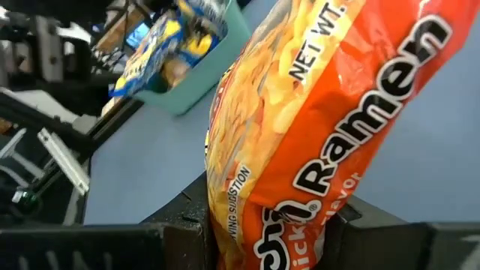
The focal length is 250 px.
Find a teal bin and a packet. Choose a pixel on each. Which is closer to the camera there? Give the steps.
Teal bin: pixel (178, 100), depth: about 36.6 cm
Packet: pixel (340, 58), depth: about 5.0 cm
Depths: 5.0 < 36.6
Answer: packet
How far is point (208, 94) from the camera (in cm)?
38.5
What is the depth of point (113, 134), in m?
0.541
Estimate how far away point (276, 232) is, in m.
0.064
